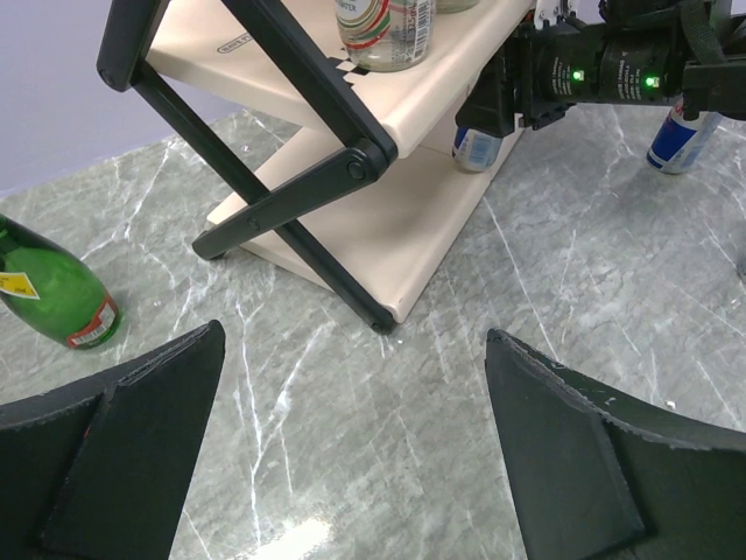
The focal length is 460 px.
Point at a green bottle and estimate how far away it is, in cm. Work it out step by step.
Location: (55, 294)
Edge pixels: (25, 321), (70, 253)
Size in pixels = √((70 − 25)² + (321 − 253)²) = 82 px
Actual size ≈ 6.8 cm
Depth = focal length × actual size ÷ size in pixels = 460 × 6.8 ÷ 82 = 38.1 cm
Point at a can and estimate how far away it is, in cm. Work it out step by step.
Location: (680, 140)
Edge pixels: (662, 127), (701, 149)
Size in pixels = √((701 − 662)² + (149 − 127)²) = 45 px
Actual size ≈ 5.0 cm
Depth = focal length × actual size ÷ size in pixels = 460 × 5.0 ÷ 45 = 51.1 cm
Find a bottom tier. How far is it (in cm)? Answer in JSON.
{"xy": [389, 232], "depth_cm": 49.1}
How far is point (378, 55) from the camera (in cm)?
29.2
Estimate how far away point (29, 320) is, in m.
0.390
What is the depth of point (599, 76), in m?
0.359
